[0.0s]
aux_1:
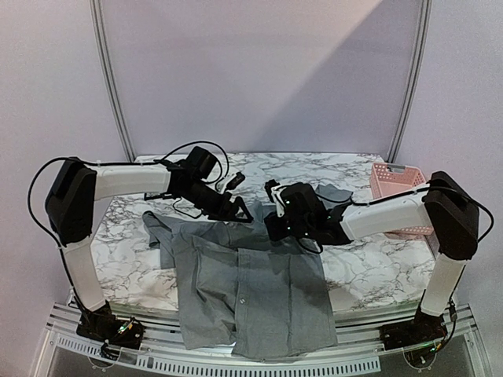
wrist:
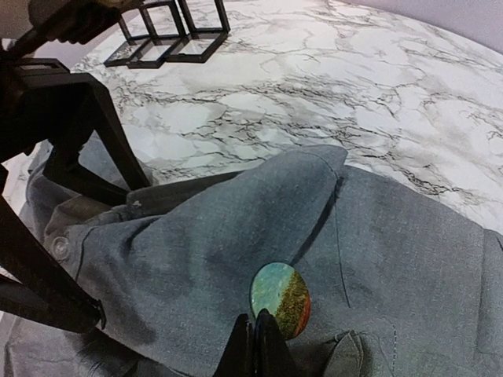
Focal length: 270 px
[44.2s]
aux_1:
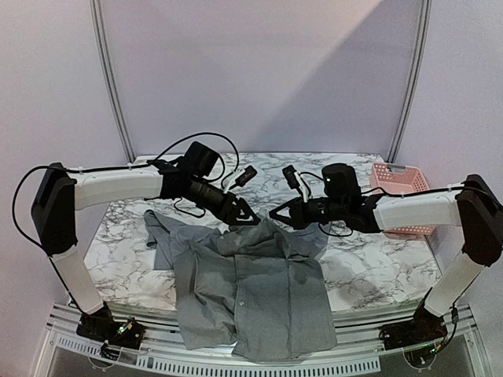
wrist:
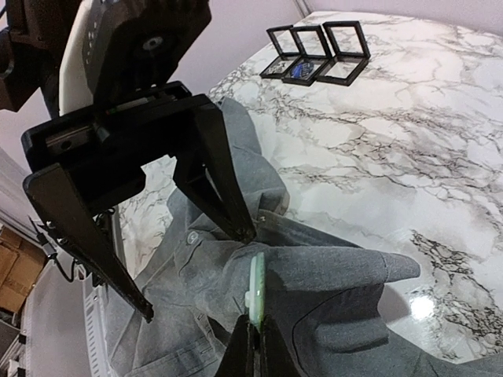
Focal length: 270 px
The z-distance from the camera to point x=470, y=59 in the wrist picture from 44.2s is 26.8 centimetres.
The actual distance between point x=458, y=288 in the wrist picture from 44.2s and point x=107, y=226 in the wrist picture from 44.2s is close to 58.3 centimetres.
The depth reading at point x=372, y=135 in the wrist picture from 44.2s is 29.5 centimetres.
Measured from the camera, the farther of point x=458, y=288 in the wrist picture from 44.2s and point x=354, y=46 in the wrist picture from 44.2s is point x=354, y=46 in the wrist picture from 44.2s.
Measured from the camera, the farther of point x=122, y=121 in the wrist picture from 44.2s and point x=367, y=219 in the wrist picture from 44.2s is point x=367, y=219 in the wrist picture from 44.2s.
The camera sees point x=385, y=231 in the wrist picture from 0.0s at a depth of 17.2 centimetres.
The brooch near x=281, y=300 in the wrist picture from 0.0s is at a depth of 12.9 centimetres.
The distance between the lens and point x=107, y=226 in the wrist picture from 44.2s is 50.4 centimetres.
